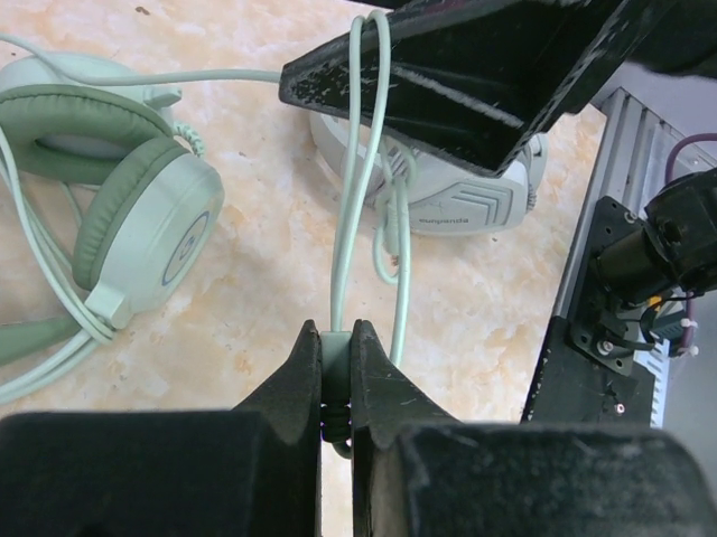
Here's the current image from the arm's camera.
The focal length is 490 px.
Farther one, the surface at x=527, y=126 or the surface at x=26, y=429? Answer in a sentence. The surface at x=527, y=126, it's more distant.
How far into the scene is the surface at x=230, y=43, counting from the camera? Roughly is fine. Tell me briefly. About 43 centimetres from the camera.
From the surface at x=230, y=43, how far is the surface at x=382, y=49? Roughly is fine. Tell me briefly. About 34 centimetres.
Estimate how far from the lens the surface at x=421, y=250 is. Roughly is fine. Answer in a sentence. The camera is 42 centimetres from the surface at x=421, y=250.
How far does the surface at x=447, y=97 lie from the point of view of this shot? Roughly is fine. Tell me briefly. Looks like 16 centimetres.
